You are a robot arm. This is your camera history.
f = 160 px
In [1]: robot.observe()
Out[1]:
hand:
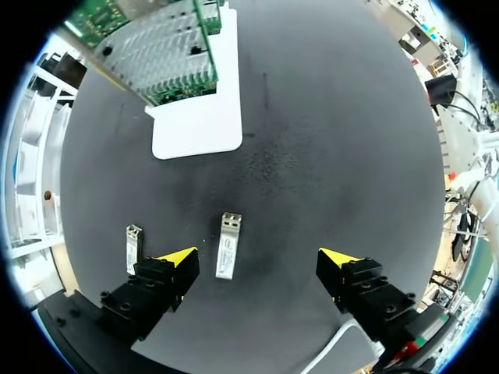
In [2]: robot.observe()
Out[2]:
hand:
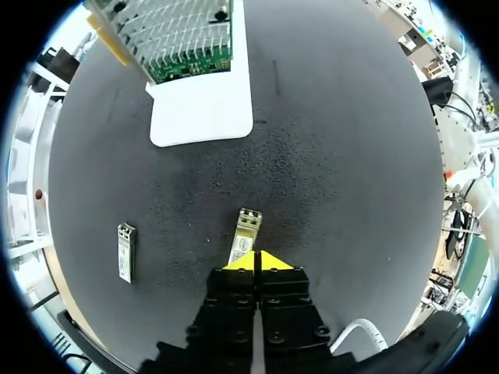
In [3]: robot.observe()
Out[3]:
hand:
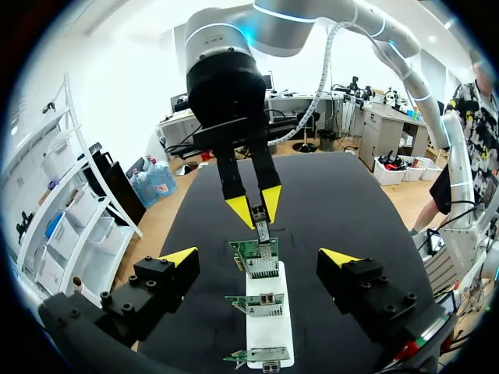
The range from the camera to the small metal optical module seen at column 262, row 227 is 18.3 cm.
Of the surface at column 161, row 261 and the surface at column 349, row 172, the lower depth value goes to the surface at column 161, row 261.
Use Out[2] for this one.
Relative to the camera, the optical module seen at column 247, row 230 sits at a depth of 10.8 cm.
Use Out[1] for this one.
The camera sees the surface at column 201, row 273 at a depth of 12.9 cm.
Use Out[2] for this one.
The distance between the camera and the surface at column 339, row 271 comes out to 12.3 cm.
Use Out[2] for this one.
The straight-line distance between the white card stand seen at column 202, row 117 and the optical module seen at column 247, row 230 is 8.7 cm.
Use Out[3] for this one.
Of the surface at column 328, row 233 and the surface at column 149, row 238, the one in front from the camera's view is the surface at column 328, row 233.
